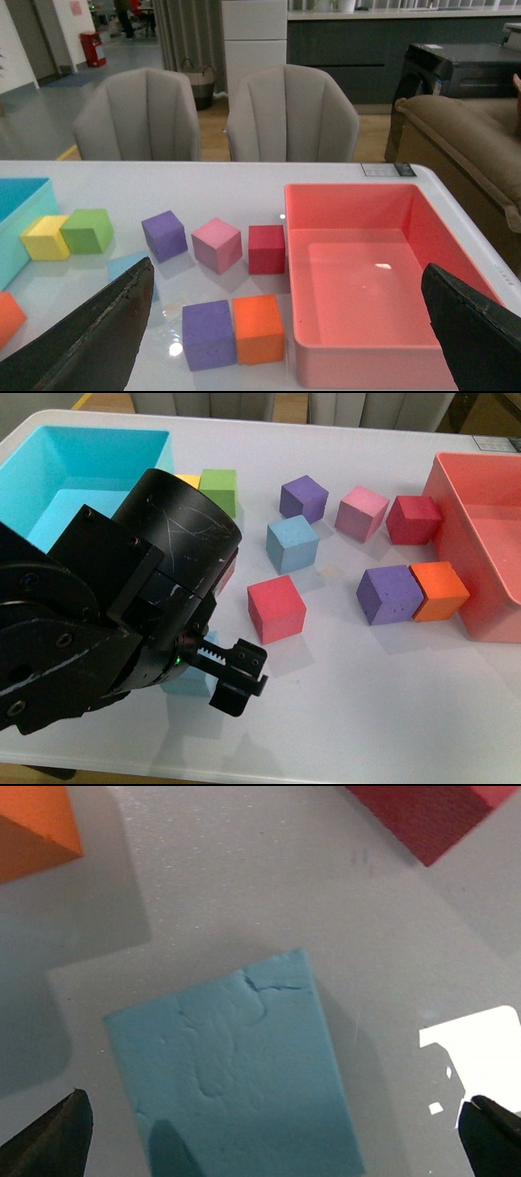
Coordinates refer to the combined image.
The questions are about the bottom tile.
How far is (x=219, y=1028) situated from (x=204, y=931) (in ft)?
0.249

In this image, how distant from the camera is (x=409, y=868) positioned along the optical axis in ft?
0.608

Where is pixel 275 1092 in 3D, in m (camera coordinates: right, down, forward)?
(0.004, 0.029, 0.121)

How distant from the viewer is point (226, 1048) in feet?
0.401

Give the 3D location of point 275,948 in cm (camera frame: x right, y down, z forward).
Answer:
(0.6, -1.3, 18.8)

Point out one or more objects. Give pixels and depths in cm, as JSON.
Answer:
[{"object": "light-blue block", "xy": [232, 1074], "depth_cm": 12.2}]

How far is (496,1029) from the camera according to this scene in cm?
18.2

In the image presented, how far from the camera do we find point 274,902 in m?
0.188

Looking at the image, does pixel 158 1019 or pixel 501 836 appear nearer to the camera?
pixel 158 1019

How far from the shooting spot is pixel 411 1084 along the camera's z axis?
0.183 meters

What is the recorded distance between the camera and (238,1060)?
0.122 meters

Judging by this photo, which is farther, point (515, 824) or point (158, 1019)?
point (515, 824)

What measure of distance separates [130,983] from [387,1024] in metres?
0.105

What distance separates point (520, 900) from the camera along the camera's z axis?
0.598 ft

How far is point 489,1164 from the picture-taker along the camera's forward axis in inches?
3.64

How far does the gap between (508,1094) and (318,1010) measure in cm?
10.6

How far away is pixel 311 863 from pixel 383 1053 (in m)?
0.080
